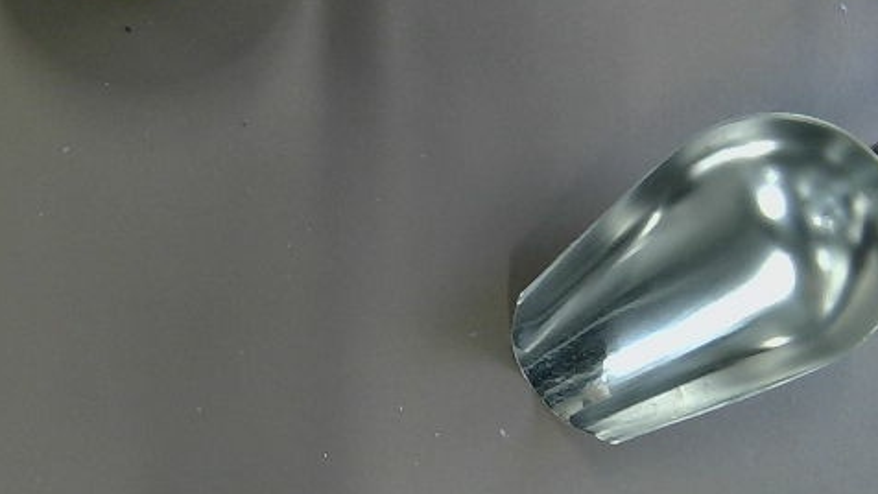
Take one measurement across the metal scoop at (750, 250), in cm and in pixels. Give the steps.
Actual size: about 9.9 cm
Opposite edges: (706, 133), (798, 378)
Apparent size = sqrt((798 - 706)^2 + (378 - 133)^2) = 262 px
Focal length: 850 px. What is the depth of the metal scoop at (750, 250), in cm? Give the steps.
Distance from the camera = focal length * actual size / apparent size = 850 * 9.9 / 262 = 32.1 cm
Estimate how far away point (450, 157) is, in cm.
35.8
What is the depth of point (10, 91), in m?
0.369
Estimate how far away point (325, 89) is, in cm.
36.1
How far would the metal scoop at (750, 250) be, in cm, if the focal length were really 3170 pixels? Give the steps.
Distance from the camera = focal length * actual size / apparent size = 3170 * 9.9 / 262 = 119.8 cm
